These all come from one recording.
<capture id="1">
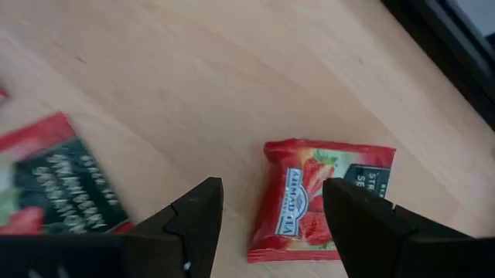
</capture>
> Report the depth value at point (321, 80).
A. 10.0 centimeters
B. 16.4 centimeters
B
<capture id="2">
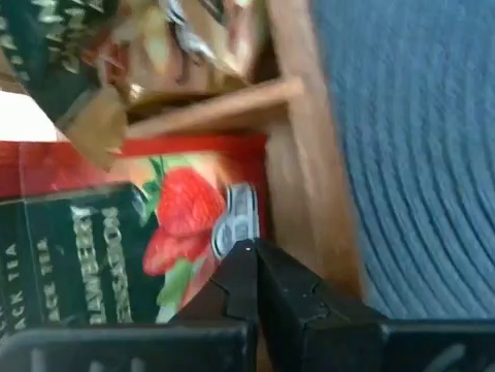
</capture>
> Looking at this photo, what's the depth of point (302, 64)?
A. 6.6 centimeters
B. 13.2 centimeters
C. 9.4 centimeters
C
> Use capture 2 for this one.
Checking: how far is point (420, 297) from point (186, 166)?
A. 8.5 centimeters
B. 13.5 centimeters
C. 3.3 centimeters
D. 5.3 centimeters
A
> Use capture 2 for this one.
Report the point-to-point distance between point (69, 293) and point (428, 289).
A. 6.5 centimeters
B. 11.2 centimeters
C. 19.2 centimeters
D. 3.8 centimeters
B
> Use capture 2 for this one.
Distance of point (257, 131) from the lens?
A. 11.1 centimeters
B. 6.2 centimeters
A
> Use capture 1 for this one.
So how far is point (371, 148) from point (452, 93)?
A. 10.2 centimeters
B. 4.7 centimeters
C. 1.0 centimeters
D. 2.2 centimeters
A
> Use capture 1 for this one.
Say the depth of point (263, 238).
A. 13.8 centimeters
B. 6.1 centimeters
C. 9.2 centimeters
A
